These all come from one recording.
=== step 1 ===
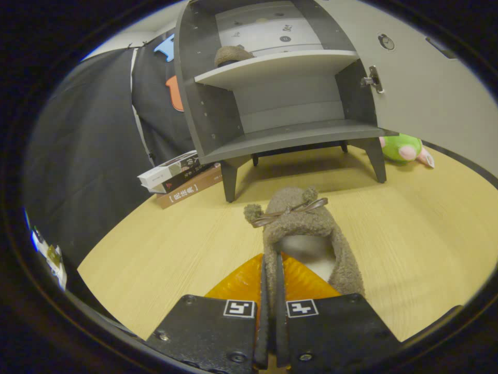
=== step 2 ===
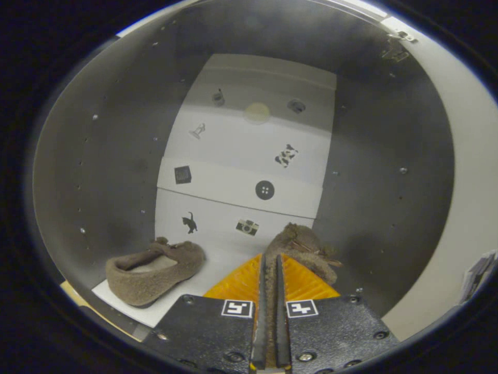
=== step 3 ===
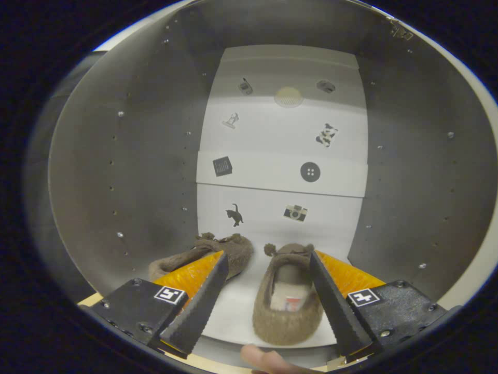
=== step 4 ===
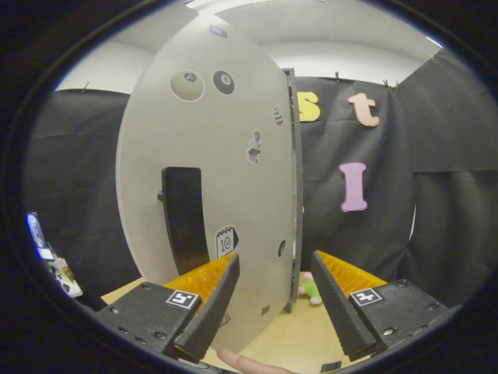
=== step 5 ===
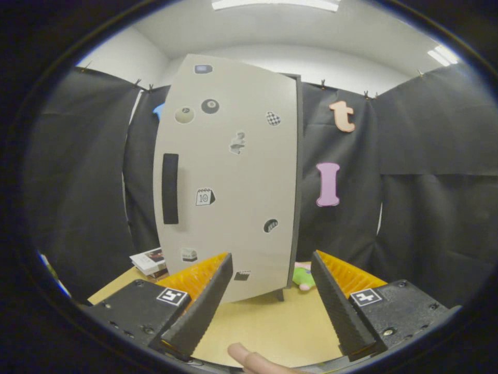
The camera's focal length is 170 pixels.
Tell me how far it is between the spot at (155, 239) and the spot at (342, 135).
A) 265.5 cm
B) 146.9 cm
B)
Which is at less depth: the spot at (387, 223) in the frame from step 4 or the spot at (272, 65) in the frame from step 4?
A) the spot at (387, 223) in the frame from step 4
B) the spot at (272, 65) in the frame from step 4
B)
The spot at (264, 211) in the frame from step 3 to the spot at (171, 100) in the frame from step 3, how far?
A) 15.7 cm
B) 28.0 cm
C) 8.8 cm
B)
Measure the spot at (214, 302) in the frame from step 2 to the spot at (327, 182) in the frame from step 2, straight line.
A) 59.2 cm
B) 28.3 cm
B)
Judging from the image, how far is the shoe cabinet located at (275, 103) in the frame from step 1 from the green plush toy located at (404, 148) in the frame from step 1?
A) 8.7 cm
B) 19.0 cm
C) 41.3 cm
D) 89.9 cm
C)
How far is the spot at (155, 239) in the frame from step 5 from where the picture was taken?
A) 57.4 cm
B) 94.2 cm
B)
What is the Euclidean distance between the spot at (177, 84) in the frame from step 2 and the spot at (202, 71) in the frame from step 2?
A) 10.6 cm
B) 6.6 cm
A)
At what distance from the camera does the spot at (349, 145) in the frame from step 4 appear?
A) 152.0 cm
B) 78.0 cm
B)
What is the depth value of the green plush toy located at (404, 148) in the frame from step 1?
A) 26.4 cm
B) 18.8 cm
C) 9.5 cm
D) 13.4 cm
A)
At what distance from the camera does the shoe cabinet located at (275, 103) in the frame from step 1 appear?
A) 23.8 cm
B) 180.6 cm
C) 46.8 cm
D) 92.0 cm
C)
